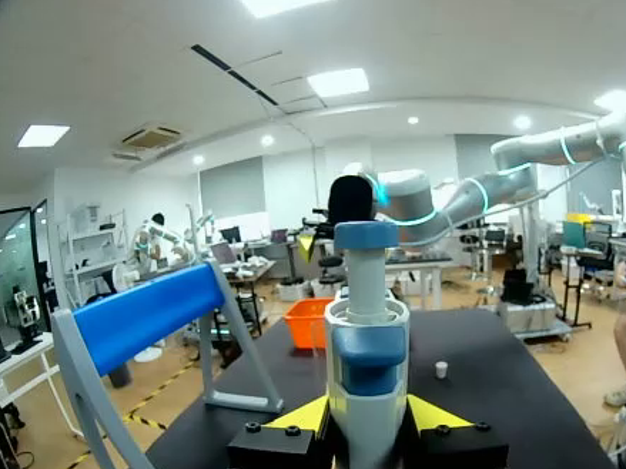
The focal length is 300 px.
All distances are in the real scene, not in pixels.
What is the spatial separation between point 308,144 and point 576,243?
15.346ft

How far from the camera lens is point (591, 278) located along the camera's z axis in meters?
3.03

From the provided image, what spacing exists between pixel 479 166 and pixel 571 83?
269.4cm

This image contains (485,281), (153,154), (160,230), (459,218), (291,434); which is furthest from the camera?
(153,154)

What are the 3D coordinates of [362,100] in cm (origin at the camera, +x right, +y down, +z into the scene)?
(59.4, -183.2, 378.2)

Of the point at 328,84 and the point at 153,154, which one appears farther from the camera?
the point at 153,154

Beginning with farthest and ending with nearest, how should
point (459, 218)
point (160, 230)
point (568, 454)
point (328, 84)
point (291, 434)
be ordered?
point (328, 84) → point (160, 230) → point (459, 218) → point (568, 454) → point (291, 434)

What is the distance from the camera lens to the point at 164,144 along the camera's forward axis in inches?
163.24

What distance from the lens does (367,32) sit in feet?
6.97

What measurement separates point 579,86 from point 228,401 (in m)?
4.31

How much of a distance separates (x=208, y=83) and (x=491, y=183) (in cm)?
293.7

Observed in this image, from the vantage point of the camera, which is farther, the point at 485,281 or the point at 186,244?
the point at 485,281

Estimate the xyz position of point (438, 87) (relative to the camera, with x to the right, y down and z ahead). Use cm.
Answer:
(144.4, -190.2, 323.8)

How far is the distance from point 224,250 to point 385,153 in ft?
12.54

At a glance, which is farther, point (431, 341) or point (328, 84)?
point (328, 84)

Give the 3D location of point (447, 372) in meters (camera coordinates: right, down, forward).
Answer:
(0.254, 0.264, 0.497)

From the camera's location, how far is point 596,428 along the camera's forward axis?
2.431ft

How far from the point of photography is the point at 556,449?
21.8 centimetres

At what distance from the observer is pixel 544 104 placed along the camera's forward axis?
311.9 cm

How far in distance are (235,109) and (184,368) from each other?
9.817ft

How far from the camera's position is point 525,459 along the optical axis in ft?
0.75

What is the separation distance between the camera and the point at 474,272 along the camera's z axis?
4432mm

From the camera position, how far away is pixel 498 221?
4643 millimetres
